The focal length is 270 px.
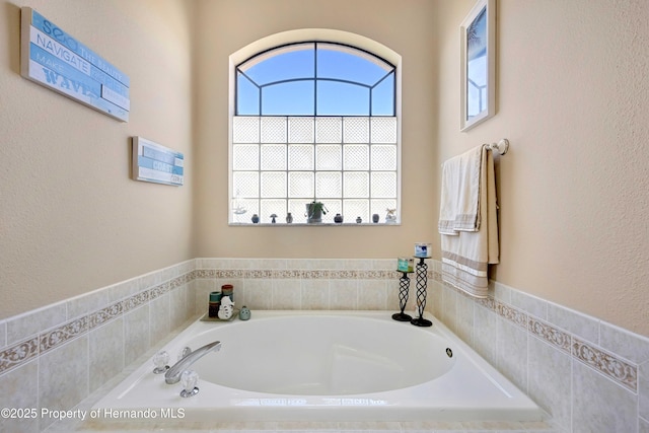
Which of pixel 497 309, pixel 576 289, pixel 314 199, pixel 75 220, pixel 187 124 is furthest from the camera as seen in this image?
pixel 314 199

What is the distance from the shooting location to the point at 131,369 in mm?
1297

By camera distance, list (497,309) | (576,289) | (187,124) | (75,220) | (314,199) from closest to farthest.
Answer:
(576,289)
(75,220)
(497,309)
(187,124)
(314,199)

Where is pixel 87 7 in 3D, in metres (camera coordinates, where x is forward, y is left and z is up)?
(1.10, 0.95, 0.84)

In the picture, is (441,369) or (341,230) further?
(341,230)

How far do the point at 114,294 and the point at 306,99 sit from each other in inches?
74.0

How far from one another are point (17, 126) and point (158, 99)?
2.74 feet

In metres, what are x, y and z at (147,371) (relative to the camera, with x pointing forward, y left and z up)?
(1.22, 0.79, -0.69)

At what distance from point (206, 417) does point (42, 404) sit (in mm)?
530

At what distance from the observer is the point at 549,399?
98cm

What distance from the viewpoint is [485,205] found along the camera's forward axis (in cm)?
127

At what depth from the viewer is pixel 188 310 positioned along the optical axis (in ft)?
6.37

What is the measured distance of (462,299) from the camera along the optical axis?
1606 millimetres

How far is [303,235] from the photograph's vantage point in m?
2.04

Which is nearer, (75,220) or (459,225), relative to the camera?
(75,220)

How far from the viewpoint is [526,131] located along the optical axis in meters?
1.10

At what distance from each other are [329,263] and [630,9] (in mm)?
1760

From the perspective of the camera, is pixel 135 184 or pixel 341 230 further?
pixel 341 230

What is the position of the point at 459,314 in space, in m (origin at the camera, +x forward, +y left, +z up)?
(1.64, -0.81, -0.59)

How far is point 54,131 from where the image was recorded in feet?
3.15

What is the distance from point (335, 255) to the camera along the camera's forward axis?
205 centimetres

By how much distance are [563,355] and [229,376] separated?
1.64 metres

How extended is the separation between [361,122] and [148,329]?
204 centimetres
